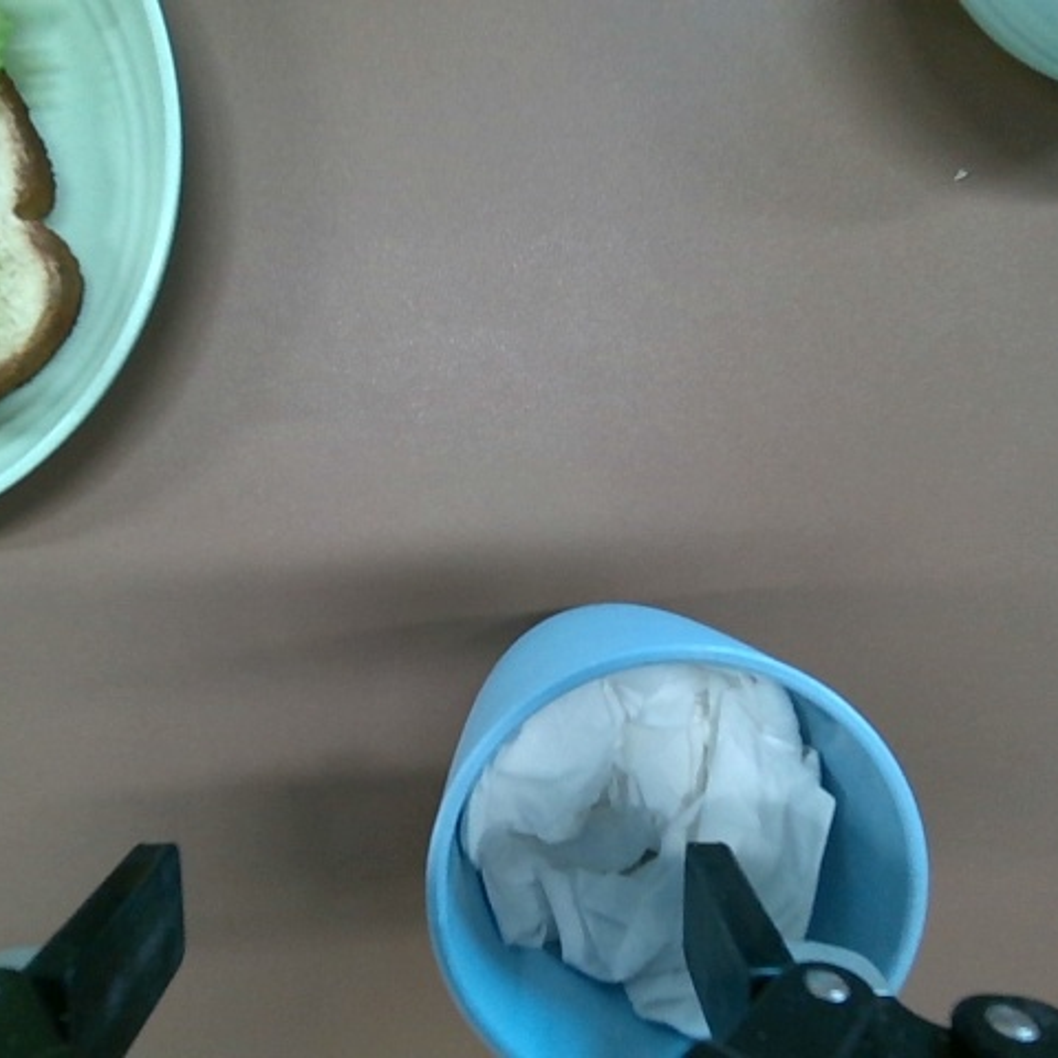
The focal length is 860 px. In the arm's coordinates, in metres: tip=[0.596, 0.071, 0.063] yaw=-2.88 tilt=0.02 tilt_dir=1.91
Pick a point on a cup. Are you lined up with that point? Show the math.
Cup: pixel (523, 1001)
Going straight down, the gripper lands at: (436, 861)
Offset right in the image ≈ 0.017 m
Offset up in the image ≈ -0.019 m
Image right, in the arm's axes = (cos(yaw), sin(yaw)) = (cos(-2.88), sin(-2.88)) = (-0.966, -0.259)
Image up, in the arm's axes = (-sin(yaw), cos(yaw)) = (0.259, -0.966)
Move = offset right · image right + offset up · image up = 0.017 · (-0.966, -0.259) + (-0.019) · (0.259, -0.966) = (-0.021, 0.014) m
New position = tip + move = (0.596, 0.071) + (-0.021, 0.014) = (0.575, 0.085) m
Length of the move = √((-0.021)² + 0.014²) = 0.025 m
Lined up (within 0.02 m)? 0.025 ≥ 0.02, so no
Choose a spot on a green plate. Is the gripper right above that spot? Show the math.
Green plate: pixel (89, 60)
Going straight down, the gripper lands at: (436, 861)
Offset right in the image ≈ -0.087 m
Offset up in the image ≈ 0.178 m
Image right, in the arm's axes = (cos(yaw), sin(yaw)) = (cos(-2.88), sin(-2.88)) = (-0.966, -0.259)
Image up, in the arm's axes = (-sin(yaw), cos(yaw)) = (0.259, -0.966)
Move = offset right · image right + offset up · image up = -0.087 · (-0.966, -0.259) + 0.178 · (0.259, -0.966) = (0.130, -0.149) m
New position = tip + move = (0.596, 0.071) + (0.130, -0.149) = (0.726, -0.078) m
Length of the move = √(0.130² + (-0.149)²) = 0.198 m
Lined up (within 0.02 m)? 0.198 ≥ 0.02, so no
